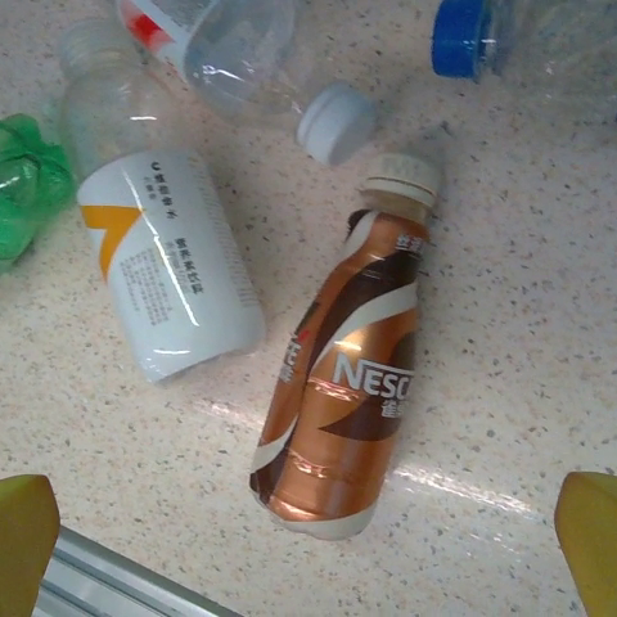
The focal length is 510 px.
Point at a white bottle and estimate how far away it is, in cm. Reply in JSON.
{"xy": [174, 273], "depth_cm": 21.9}
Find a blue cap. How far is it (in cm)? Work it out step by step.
Pixel: (456, 50)
Opposite edges: (434, 34), (481, 40)
Size in pixels = √((481 - 434)² + (40 - 34)²) = 47 px
Physical size ≈ 1.8 cm
Distance = focal length · physical size / size in pixels = 510 · 1.8 / 47 = 19.5 cm
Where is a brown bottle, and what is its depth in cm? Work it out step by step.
Pixel: (334, 417)
Opposite edges: (299, 531), (413, 156)
Size in pixels = √((413 - 299)² + (531 - 156)²) = 392 px
Physical size ≈ 16.4 cm
Distance = focal length · physical size / size in pixels = 510 · 16.4 / 392 = 21.3 cm
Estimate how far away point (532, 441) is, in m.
0.226
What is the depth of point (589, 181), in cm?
20.9
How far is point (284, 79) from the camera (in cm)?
21.6
